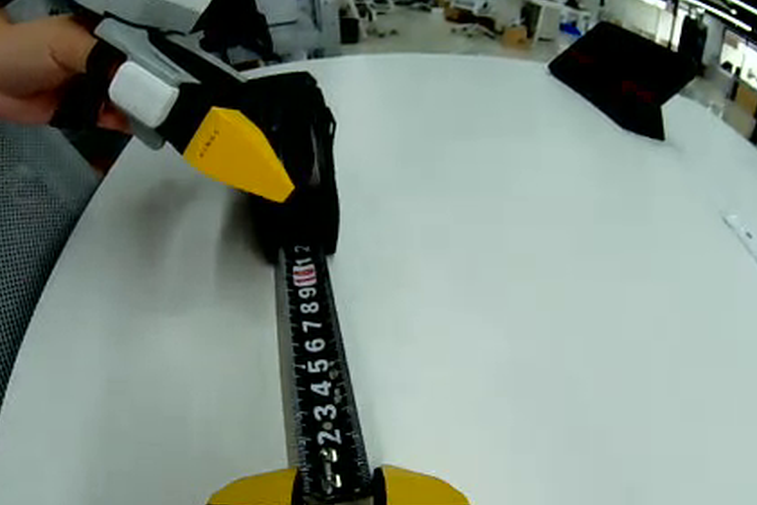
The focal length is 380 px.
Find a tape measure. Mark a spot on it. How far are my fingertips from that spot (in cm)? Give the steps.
Where the fingertips would meet: at (351, 453), depth ~ 12.5 cm
Tape measure: at (328, 442), depth ~ 12.0 cm
Forward = object depth - fingertip depth = 12.0 - 12.5 = -0.5 cm
Right of the fingertips ~ -0.8 cm
Down from the fingertips ~ -0.7 cm
Total distance = sqrt(forward**2 + right**2 + down**2) = sqrt((-0.5)**2 + (-0.8)**2 + (-0.7)**2) = 1.2 cm
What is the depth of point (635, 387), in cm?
13.8
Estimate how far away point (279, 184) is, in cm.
16.8
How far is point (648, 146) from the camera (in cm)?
29.6
